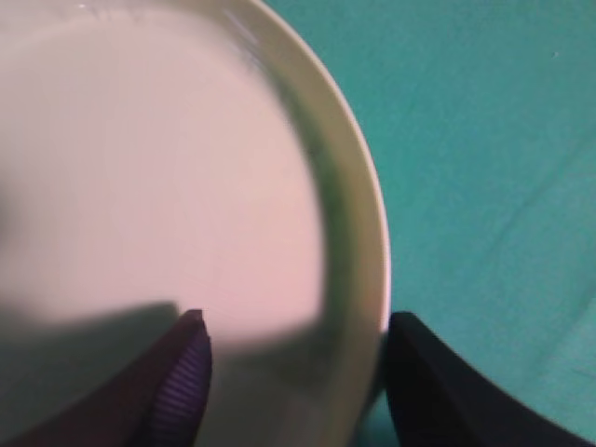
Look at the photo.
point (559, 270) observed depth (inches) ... 5.8
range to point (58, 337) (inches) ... 4.7
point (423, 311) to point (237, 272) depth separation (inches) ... 0.8
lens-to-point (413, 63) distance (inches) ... 6.2
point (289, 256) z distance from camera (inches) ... 5.1
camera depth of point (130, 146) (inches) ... 5.1
